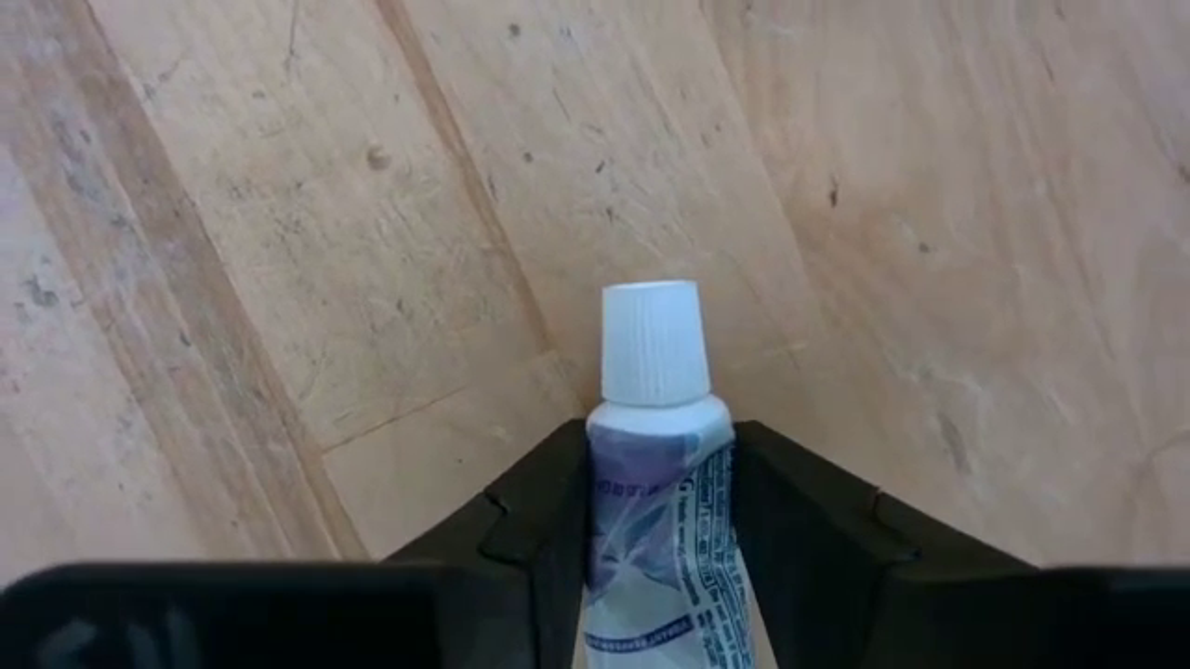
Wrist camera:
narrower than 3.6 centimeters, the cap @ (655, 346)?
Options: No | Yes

Yes

